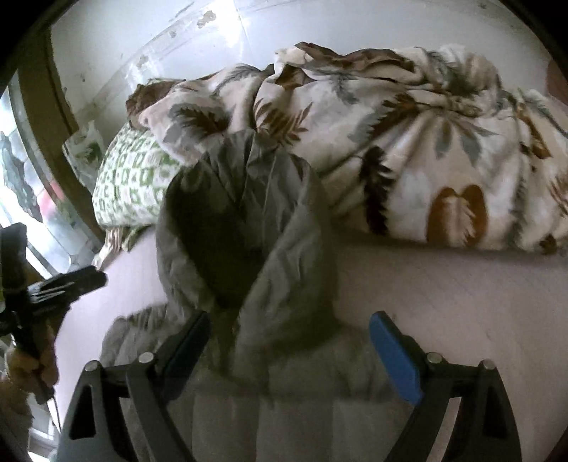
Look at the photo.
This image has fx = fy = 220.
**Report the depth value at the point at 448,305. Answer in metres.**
~0.255 m

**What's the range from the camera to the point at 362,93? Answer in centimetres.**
~27.4 cm

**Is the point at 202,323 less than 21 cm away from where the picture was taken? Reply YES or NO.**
YES

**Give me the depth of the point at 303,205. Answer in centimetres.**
~22.0 cm

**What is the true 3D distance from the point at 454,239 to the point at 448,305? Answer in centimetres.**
~10.4 cm

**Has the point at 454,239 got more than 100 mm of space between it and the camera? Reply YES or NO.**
YES

